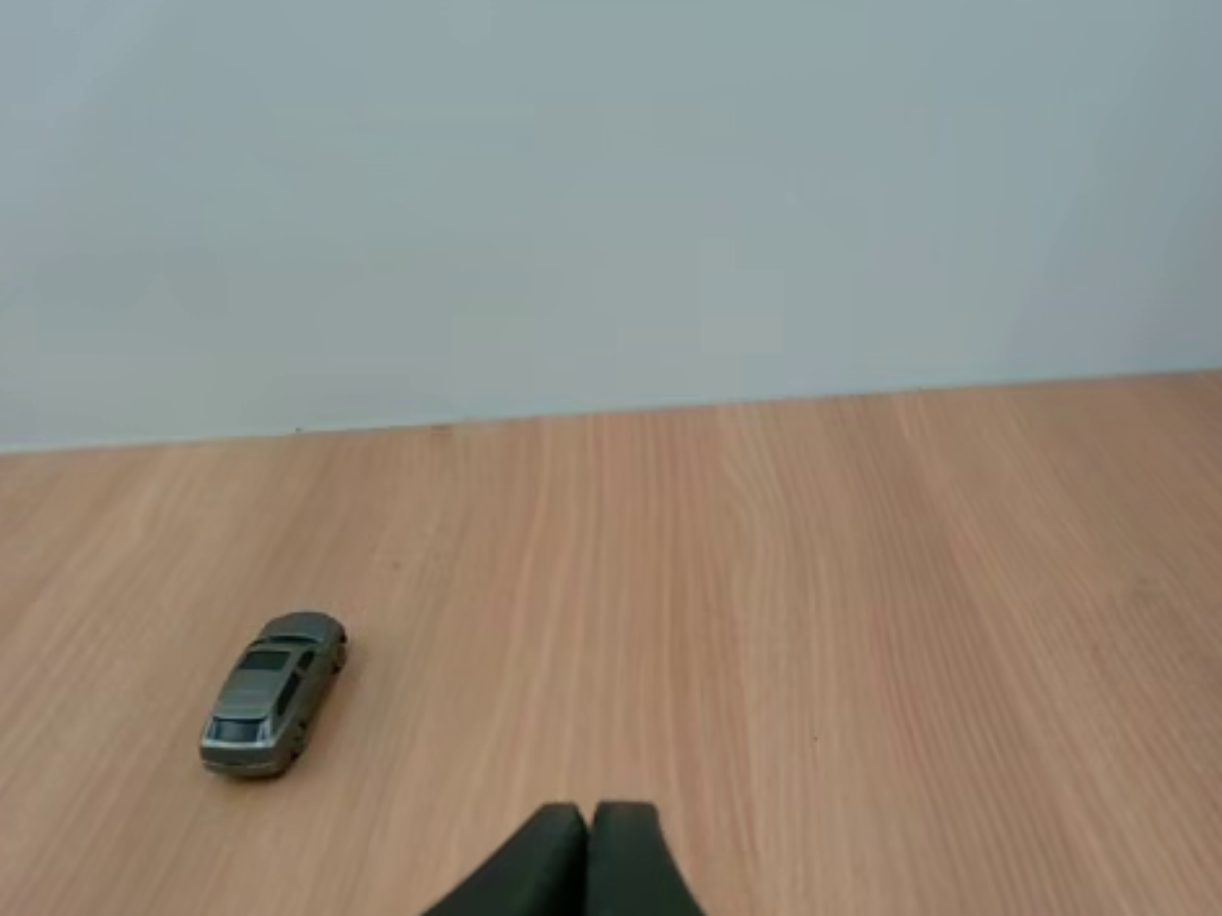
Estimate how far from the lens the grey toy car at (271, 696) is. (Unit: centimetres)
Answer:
30.0 centimetres
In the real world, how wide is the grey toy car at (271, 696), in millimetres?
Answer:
27 millimetres
